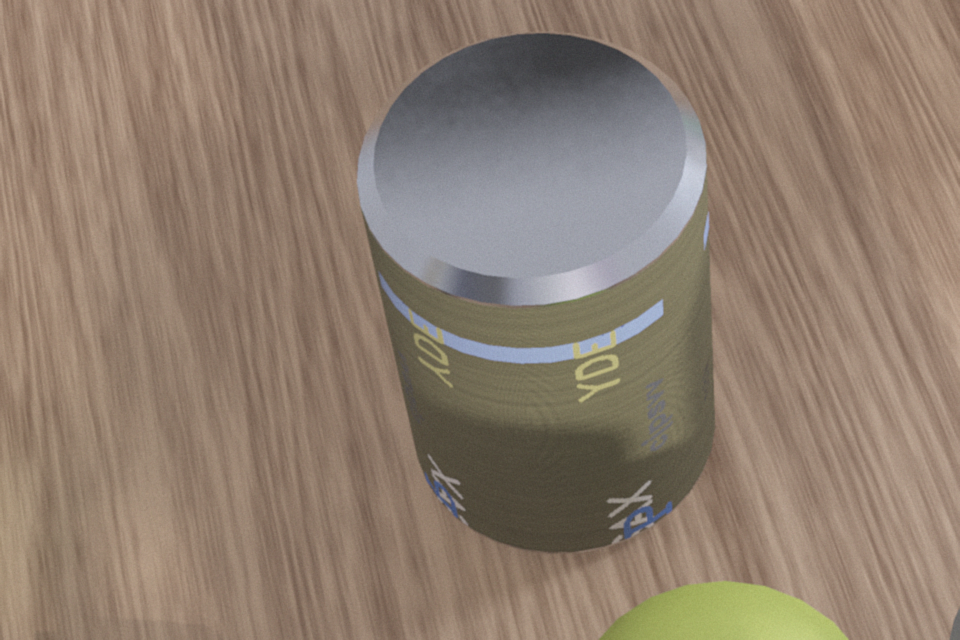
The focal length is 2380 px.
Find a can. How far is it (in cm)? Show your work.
Location: (546, 285)
Endpoints: (381, 298), (710, 287)
Size in the image = sqrt((710 - 381)^2 + (298 - 287)^2) = 329 px
Physical size: about 7.2 cm
Distance from the camera = focal length * physical size / size in the image = 2380 * 7.2 / 329 = 52.1 cm
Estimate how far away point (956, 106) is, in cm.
63.5
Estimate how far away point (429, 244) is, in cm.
48.7
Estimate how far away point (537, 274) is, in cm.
48.0
